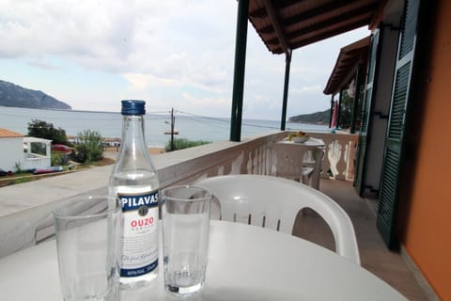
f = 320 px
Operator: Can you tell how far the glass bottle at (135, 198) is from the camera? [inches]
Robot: 14.0 inches.
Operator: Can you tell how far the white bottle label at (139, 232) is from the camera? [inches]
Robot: 13.9 inches.
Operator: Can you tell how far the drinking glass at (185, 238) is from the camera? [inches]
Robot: 15.4 inches.
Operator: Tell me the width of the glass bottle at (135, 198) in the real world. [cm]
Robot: 5.1 centimeters.
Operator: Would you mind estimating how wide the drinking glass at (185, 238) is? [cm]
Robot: 5.5 centimeters.
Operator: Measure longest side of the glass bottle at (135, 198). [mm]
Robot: 209 millimeters.
